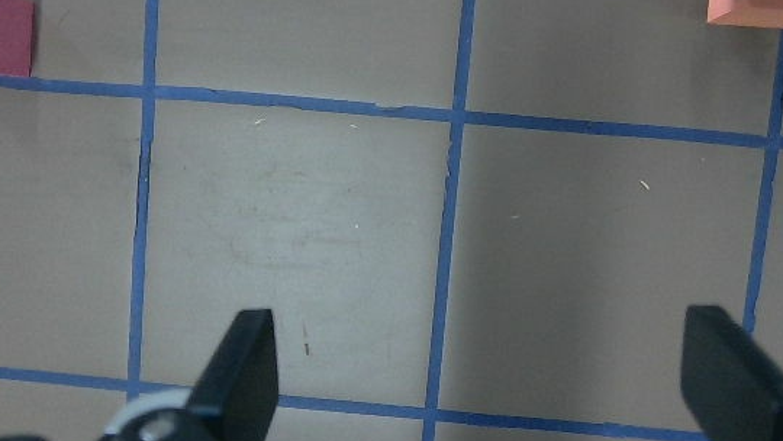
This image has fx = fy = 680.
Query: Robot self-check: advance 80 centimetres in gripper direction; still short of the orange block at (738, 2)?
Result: No
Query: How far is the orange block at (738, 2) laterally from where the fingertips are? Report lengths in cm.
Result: Right 18.5 centimetres
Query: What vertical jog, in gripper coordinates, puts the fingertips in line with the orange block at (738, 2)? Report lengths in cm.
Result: Up 7.8 centimetres
